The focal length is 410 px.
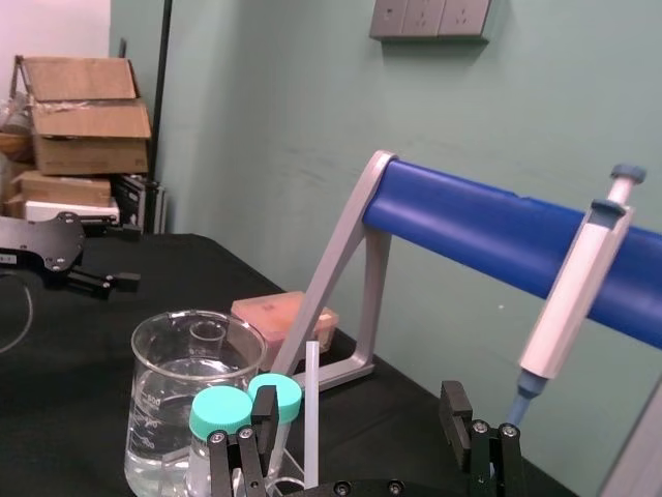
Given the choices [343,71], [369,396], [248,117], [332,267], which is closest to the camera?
[332,267]

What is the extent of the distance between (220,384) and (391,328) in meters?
0.694

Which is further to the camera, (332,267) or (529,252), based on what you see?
(332,267)

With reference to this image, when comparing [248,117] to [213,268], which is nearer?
[213,268]

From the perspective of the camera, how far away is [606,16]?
1.947 feet

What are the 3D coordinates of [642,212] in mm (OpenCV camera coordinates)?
(441, -61, 578)

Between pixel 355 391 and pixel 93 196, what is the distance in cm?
156.8

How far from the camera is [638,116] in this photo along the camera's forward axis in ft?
1.883

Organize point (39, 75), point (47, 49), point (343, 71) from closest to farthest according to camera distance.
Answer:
1. point (343, 71)
2. point (39, 75)
3. point (47, 49)

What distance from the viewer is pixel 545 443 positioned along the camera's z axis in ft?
2.262

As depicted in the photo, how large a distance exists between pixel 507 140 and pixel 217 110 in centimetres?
104.3

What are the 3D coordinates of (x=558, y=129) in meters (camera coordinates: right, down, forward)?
(0.358, -0.201, 0.648)

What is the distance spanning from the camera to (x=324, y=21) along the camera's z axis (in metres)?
1.012

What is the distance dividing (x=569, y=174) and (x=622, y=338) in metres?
0.261

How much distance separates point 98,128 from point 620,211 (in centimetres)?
181.3

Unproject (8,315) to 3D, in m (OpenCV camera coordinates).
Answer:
(-0.373, 0.069, 0.461)

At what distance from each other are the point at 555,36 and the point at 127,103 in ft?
5.242

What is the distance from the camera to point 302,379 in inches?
17.91

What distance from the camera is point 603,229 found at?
0.249m

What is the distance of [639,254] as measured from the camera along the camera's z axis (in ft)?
0.860

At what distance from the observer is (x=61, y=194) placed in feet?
5.207

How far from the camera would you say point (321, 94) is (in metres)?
1.035

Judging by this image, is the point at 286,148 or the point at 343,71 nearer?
the point at 343,71
